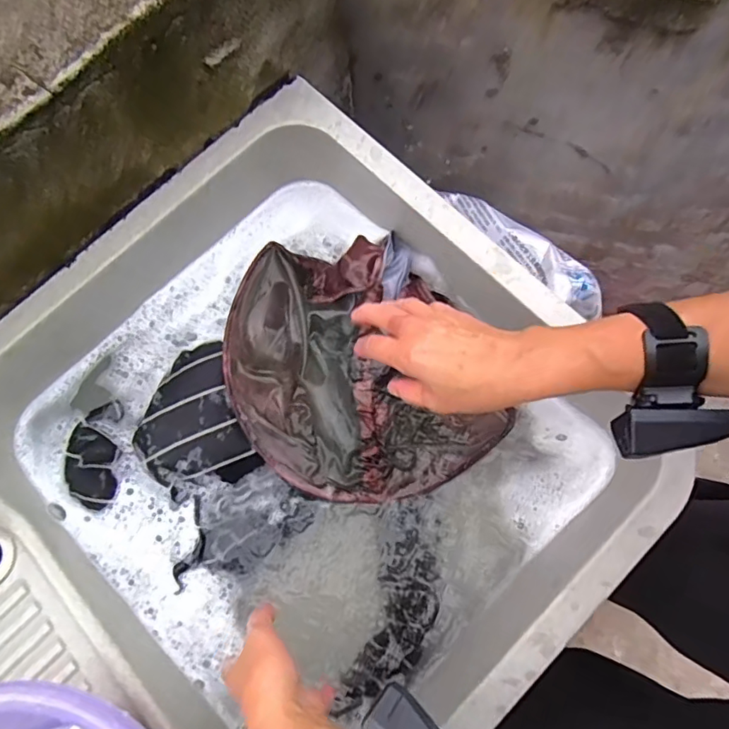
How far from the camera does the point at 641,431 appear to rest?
347 mm

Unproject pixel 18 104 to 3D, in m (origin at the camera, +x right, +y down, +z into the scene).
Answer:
(-0.258, -0.194, 0.399)

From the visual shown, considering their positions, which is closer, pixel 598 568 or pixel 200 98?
pixel 598 568

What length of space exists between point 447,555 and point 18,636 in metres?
0.412

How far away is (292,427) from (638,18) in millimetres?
533

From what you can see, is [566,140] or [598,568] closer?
[598,568]

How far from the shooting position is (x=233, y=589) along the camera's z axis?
0.544m

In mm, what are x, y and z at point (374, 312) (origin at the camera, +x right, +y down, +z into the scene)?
(8, -42, 434)

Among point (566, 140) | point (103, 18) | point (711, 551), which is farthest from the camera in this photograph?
point (566, 140)

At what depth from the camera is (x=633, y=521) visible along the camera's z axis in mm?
450

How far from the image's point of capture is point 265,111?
0.569m

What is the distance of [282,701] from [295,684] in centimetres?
1.9

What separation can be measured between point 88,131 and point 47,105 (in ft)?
0.151

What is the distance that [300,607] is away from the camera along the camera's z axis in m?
0.536

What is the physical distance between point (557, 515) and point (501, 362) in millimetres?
267

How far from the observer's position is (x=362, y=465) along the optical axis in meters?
0.563

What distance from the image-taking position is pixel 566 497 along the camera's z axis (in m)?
0.554

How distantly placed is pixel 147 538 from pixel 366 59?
0.591m

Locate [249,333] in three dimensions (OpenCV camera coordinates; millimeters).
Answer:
(-126, -34, 586)

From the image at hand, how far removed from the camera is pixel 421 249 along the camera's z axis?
58.2 centimetres

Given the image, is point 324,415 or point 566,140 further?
point 566,140

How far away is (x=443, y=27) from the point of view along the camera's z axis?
57.0 cm

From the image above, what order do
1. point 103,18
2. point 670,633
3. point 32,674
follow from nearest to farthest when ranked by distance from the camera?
1. point 103,18
2. point 32,674
3. point 670,633
